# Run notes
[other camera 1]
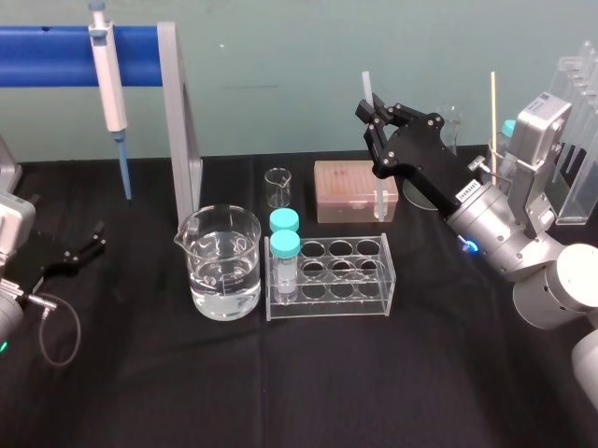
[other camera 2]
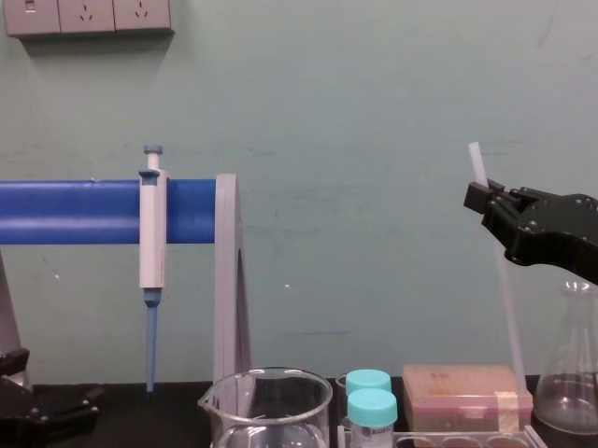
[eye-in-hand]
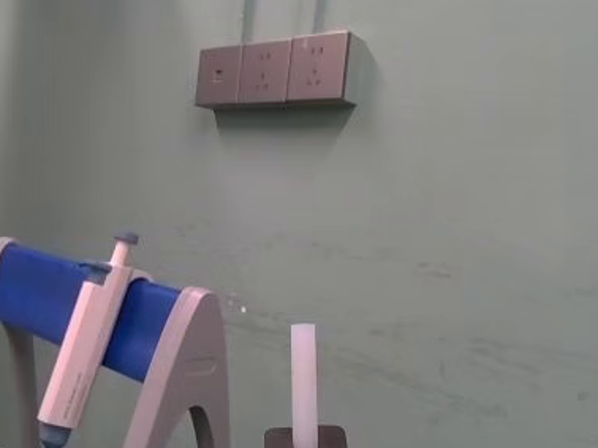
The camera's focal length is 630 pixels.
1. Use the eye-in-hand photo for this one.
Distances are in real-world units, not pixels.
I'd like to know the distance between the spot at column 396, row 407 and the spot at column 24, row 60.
106.6cm
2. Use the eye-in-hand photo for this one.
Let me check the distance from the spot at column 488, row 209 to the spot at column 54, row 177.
85.4cm
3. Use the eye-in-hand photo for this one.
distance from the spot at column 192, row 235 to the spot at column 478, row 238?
44.6cm
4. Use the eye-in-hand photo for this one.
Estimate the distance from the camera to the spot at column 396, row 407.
73.3cm
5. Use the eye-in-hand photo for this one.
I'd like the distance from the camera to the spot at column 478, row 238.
69.2cm
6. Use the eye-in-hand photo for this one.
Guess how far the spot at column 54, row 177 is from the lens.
119.5cm
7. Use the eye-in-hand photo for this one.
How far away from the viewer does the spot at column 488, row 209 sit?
68.9cm
